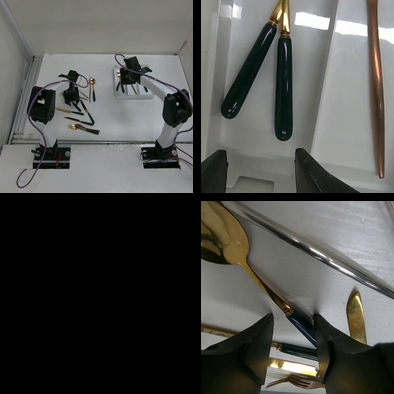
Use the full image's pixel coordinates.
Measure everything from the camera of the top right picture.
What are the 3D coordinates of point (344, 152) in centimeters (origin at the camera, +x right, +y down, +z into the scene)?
(4.0, 4.9, 24.1)

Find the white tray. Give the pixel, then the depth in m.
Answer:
(255, 184), 0.231 m

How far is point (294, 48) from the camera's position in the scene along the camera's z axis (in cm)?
22.6

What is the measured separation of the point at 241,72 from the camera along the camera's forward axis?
22.2cm

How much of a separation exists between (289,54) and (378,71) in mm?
72

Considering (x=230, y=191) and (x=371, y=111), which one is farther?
(x=371, y=111)

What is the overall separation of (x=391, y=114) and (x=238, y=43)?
13.8cm

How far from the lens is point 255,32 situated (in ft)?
0.73

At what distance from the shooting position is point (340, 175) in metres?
0.24

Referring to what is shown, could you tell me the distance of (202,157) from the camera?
0.25 m

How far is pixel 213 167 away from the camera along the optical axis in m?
0.11

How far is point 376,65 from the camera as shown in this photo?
0.23 meters

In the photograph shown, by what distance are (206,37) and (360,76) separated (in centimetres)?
13.1

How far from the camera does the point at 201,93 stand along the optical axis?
238 millimetres

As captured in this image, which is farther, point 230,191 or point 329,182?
point 230,191

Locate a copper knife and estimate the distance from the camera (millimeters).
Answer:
(374,54), 225 millimeters

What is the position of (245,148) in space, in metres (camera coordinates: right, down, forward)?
(-0.046, 0.046, 0.241)

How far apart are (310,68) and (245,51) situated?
55 mm

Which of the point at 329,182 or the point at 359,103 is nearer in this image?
the point at 329,182
